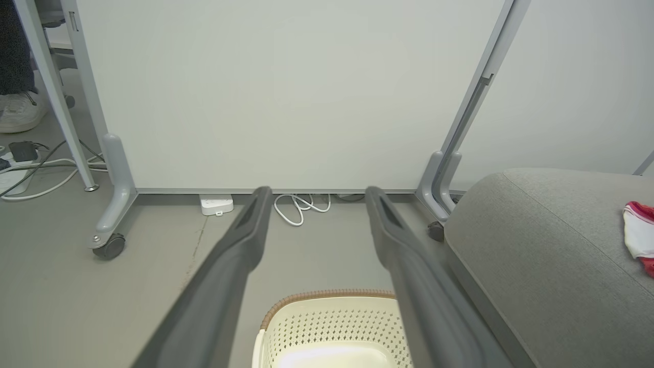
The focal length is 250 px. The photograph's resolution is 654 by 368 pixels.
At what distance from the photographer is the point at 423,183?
0.909 m

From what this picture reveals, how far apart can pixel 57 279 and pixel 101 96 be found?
1.401 feet

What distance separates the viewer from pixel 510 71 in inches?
28.41

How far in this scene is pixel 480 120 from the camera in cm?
80.5

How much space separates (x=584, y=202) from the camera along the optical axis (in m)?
0.443

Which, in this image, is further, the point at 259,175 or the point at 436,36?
the point at 259,175

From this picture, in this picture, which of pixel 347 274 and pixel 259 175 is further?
pixel 259 175

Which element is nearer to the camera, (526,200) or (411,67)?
(526,200)

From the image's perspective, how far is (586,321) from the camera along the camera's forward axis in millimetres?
347

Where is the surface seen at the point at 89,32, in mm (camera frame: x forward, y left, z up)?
(484, 494, 300)

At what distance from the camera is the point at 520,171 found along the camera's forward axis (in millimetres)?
555

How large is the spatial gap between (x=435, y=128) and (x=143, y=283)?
0.893m

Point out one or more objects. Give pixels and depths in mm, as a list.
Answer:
- basket [327,326]: 473 mm

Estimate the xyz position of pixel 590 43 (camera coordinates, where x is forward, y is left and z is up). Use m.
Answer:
(0.705, -0.797, 0.408)

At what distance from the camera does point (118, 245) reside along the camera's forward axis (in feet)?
1.963

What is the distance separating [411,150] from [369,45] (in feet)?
1.176

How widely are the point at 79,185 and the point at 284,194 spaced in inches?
26.26

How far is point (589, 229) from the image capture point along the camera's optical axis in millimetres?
392
